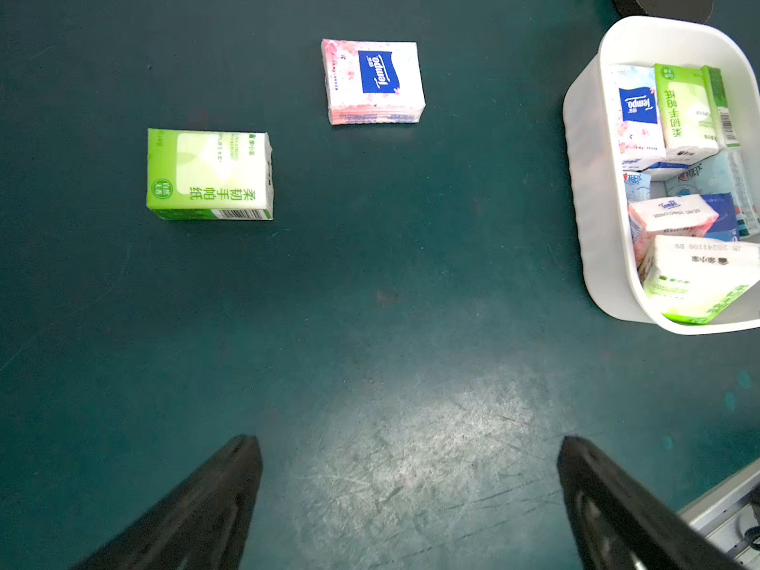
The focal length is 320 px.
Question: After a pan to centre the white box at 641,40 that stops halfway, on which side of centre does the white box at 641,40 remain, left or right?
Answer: right

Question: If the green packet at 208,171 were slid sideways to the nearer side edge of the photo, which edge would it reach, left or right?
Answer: left

